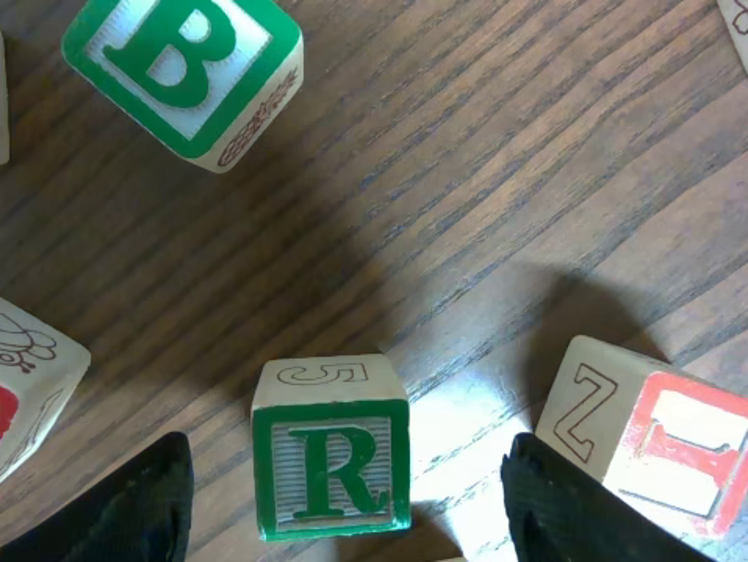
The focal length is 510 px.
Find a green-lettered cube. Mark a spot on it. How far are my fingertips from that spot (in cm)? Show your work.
Where the fingertips would meet: pixel (339, 462), depth ≈ 9.5 cm
Green-lettered cube: pixel (329, 409), depth ≈ 9.4 cm
Forward = object depth - fingertip depth = 9.4 - 9.5 = -0.1 cm
Right of the fingertips ≈ -0.2 cm
Down from the fingertips ≈ -1.0 cm
Total distance = √(forward² + right² + down²) = √((-0.1)² + (-0.2)² + (-1.0)²) = 1.0 cm
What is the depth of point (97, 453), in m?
0.123
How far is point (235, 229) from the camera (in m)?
0.118
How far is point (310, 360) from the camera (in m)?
0.120
